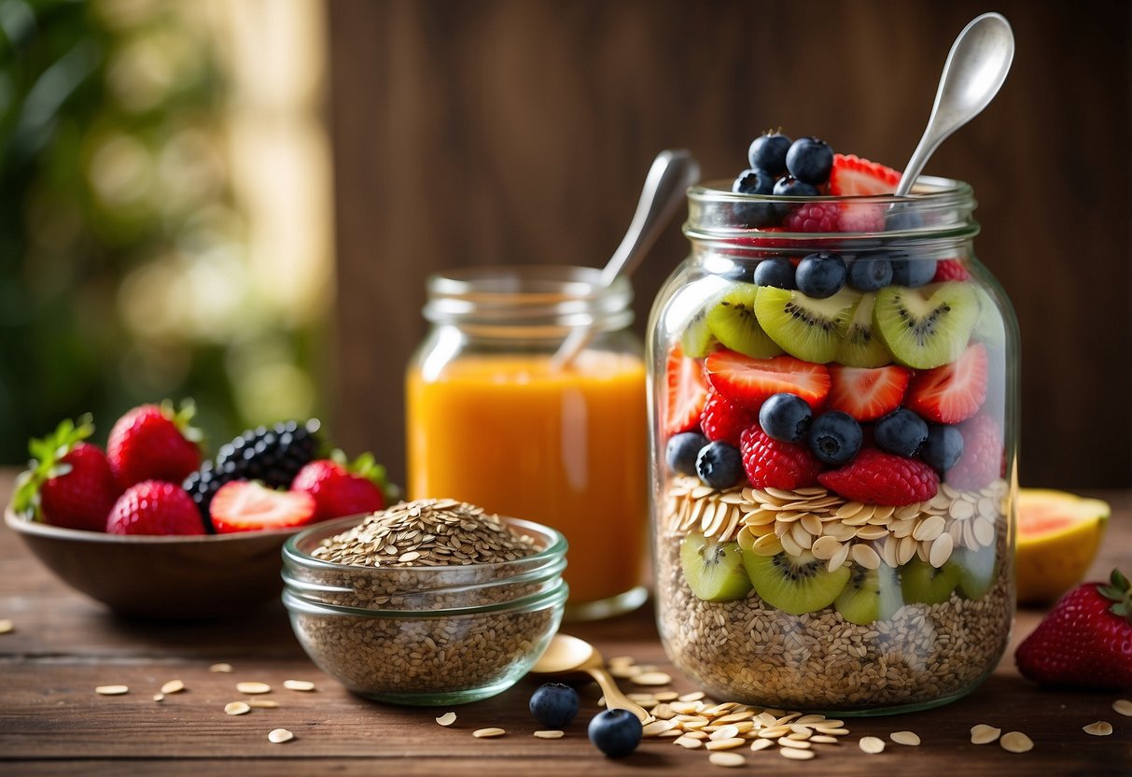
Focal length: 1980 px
What gripper opening do I need for the glass jar of orange juice at (538, 415)? (Unit: millimeters)
=> approx. 88mm
Is the layered parfait jar at (833, 453) more than 200mm wide, edge to edge?
=> no
Length of the fresh strawberry at (765, 378)? (Unit: millimeters)
=> approx. 35mm
What's the z-distance of the fresh strawberry at (765, 378) from the camera? (Unit: millimeters)
=> approx. 560mm
Of the two, the layered parfait jar at (833, 453) and the metal spoon in jar at (641, 232), which is closest to the camera?
=> the layered parfait jar
Figure out the length of the layered parfait jar at (833, 453). (Unit: millimeters)
=> approx. 146mm
